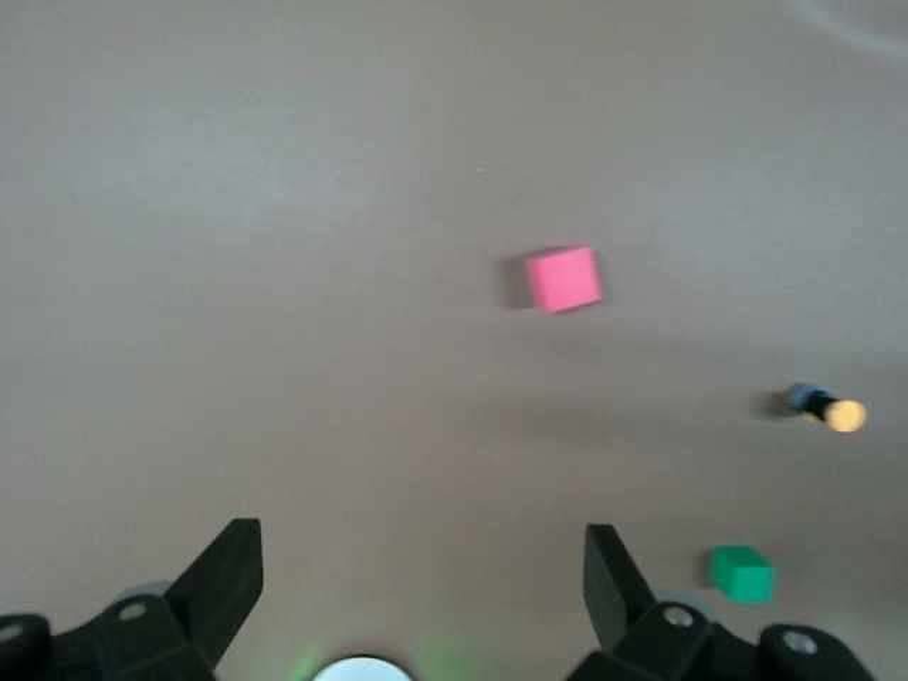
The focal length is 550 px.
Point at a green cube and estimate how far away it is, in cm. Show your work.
Pixel: (742, 573)
Endpoints: (742, 546), (742, 602)
Apparent span = 602 - 546 = 56 px
Physical span ~ 6.9 cm
Depth = focal length * physical span / apparent span = 550 * 6.9 / 56 = 67.8 cm
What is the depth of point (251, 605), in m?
0.146
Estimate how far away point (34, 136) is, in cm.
58.7
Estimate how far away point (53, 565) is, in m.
0.677
